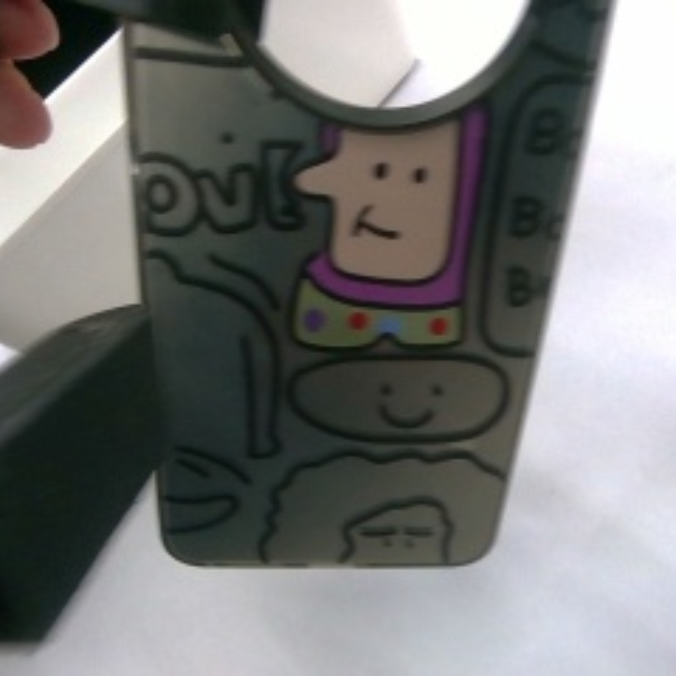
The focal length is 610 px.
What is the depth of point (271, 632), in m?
0.208
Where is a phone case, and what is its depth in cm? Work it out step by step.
Position in the image: (350, 226)
Edge pixels: (144, 286), (549, 282)
Size in pixels = √((549 − 144)² + (286 − 282)²) = 405 px
Physical size ≈ 7.6 cm
Distance = focal length × physical size / size in pixels = 610 × 7.6 / 405 = 11.4 cm
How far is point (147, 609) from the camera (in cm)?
23.6
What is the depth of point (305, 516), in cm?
13.6
